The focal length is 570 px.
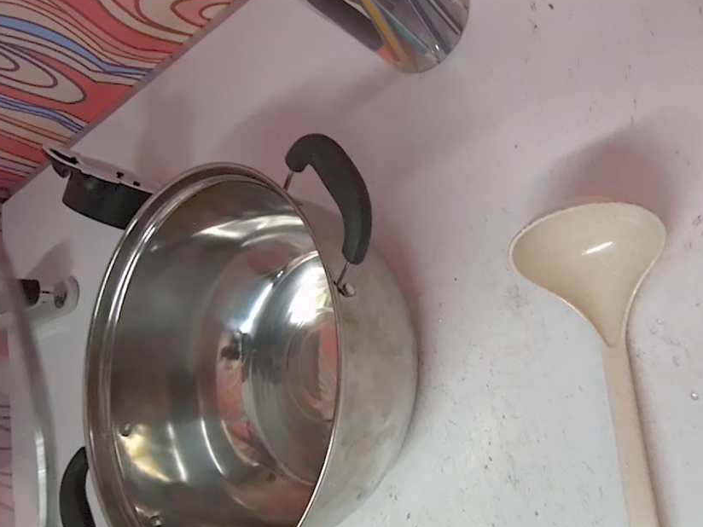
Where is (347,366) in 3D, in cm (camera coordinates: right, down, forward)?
(0.1, 5.3, 32.9)

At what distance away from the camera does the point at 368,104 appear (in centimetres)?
50.2

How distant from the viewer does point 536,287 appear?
1.244 ft

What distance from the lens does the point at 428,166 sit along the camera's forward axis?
452mm

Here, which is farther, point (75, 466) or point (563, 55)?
point (75, 466)

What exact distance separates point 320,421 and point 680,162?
1.118 ft

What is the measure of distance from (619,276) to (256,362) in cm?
34.2

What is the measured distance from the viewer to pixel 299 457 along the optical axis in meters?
0.508

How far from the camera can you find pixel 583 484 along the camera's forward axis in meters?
0.344

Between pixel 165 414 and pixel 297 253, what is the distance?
0.531 ft

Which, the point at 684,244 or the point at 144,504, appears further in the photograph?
the point at 144,504

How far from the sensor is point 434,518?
0.414m

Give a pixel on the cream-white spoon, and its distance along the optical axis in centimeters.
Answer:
(632, 431), 31.8 centimeters

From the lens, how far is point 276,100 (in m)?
0.584

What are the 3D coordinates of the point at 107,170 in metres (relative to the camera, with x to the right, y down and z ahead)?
(-0.224, -0.084, 0.632)

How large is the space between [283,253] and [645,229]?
310mm

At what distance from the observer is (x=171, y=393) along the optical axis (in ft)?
1.744

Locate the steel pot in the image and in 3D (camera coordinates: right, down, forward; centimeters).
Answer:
(251, 360), at (-8.4, 8.2, 56.0)

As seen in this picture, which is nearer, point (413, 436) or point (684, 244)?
point (684, 244)
